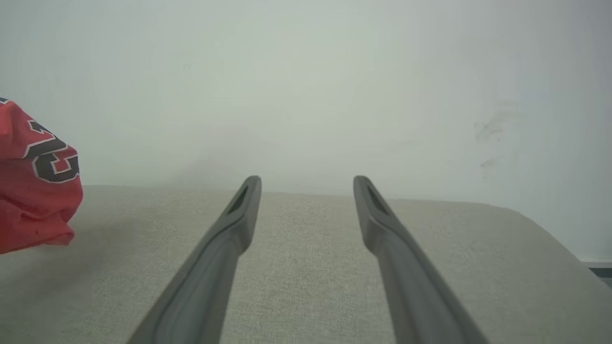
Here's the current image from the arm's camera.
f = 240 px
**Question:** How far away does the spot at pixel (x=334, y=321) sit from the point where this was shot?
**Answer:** Somewhere near 234 mm.

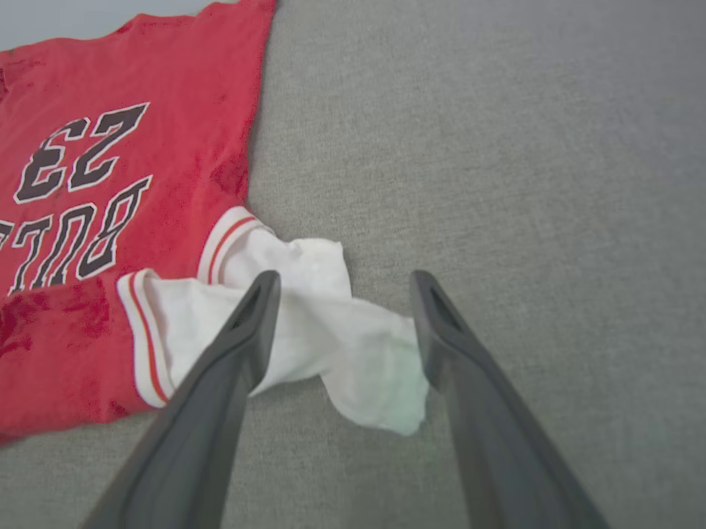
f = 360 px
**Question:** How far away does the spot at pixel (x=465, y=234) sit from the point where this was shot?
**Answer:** Somewhere near 171 mm.

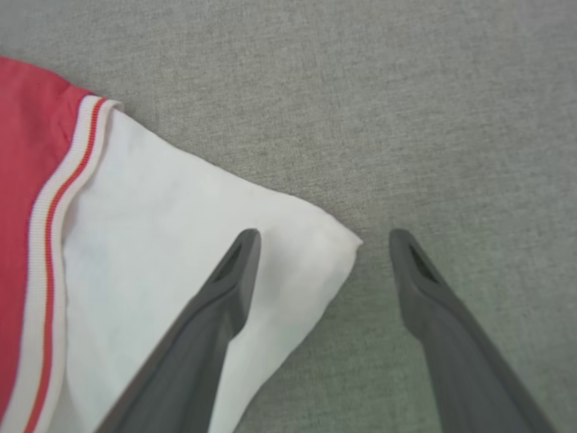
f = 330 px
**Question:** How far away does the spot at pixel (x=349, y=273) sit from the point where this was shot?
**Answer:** Somewhere near 122 mm.

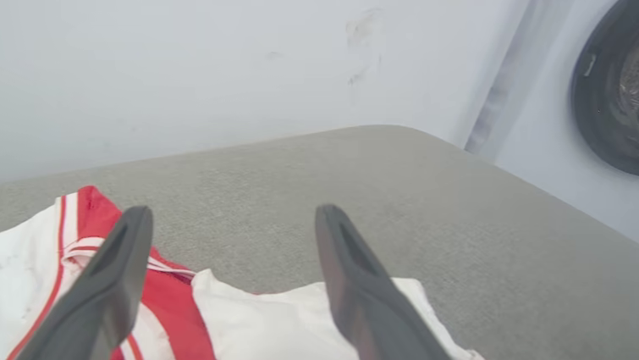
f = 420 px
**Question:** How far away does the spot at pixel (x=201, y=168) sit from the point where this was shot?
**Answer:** Somewhere near 426 mm.

